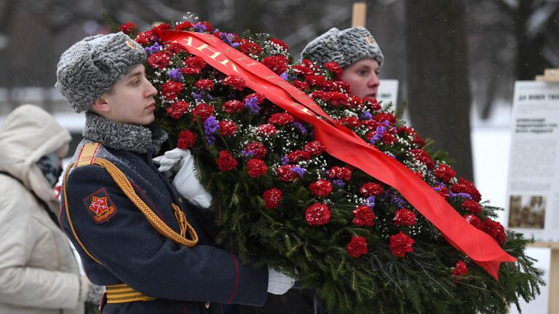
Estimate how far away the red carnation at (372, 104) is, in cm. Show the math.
Edges: (363, 99), (381, 109)
Real span ≈ 9.2 cm
Span in the image = √((381 - 363)² + (109 - 99)²) = 21 px
Focal length ≈ 1380 px
Distance = focal length · real span / span in the image = 1380 · 9.2 / 21 = 604.6 cm
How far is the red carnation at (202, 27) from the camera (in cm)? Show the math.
Edges: (192, 26), (213, 27)
Real span ≈ 9.1 cm
Span in the image = √((213 - 192)² + (27 - 26)²) = 21 px
Distance = focal length · real span / span in the image = 1380 · 9.1 / 21 = 598.0 cm
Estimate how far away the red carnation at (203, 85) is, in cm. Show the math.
Edges: (194, 83), (213, 85)
Real span ≈ 7.4 cm
Span in the image = √((213 - 194)² + (85 - 83)²) = 19 px
Distance = focal length · real span / span in the image = 1380 · 7.4 / 19 = 537.5 cm
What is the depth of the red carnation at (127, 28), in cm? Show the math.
Edges: (119, 28), (137, 28)
Real span ≈ 7.7 cm
Span in the image = 137 - 119 = 18 px
Distance = focal length · real span / span in the image = 1380 · 7.7 / 18 = 590.3 cm
